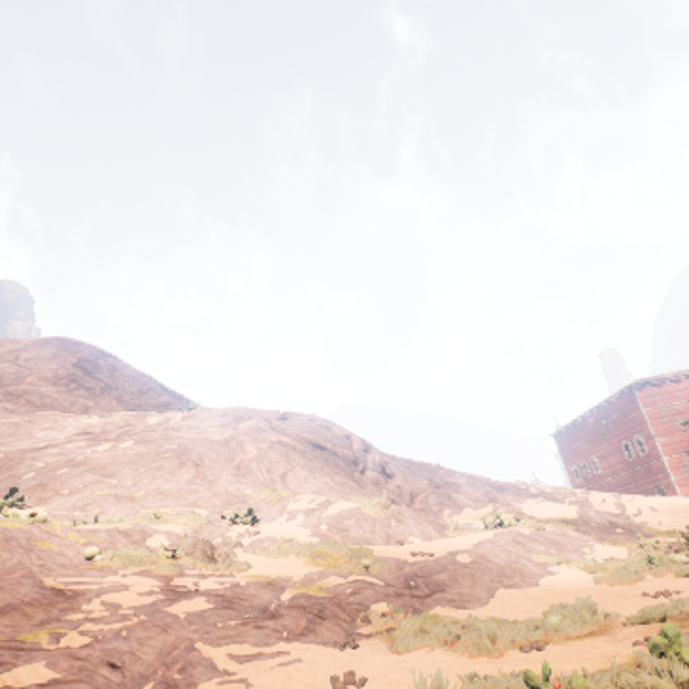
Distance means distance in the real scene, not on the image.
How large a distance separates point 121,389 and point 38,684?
32.3 meters

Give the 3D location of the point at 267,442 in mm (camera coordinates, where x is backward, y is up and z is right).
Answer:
(-24057, -3943, -3091)

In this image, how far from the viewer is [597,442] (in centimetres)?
5636

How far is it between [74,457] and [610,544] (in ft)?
62.4

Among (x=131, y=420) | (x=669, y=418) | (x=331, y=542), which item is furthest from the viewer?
(x=669, y=418)

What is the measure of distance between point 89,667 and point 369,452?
83.1 ft

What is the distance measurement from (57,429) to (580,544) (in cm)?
1995

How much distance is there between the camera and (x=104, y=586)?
9801 millimetres

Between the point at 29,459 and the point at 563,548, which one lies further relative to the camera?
the point at 29,459

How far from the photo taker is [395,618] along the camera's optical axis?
1025 centimetres

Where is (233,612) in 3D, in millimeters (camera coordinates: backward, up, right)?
(-9653, -4267, -1772)

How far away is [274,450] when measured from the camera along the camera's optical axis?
23.5 metres

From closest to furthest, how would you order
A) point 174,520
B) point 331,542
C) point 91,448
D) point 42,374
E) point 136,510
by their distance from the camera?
1. point 331,542
2. point 174,520
3. point 136,510
4. point 91,448
5. point 42,374

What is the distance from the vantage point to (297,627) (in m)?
9.44

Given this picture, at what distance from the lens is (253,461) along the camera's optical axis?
21.2m

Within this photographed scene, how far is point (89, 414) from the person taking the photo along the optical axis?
102ft

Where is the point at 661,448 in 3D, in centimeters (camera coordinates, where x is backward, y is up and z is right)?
(-4792, -823, 2487)

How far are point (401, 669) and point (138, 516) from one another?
403 inches

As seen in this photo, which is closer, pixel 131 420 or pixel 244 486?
pixel 244 486

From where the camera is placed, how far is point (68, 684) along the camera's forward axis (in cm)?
688

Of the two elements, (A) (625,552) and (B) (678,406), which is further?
(B) (678,406)

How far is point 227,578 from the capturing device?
36.6 ft

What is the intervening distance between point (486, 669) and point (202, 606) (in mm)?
4663
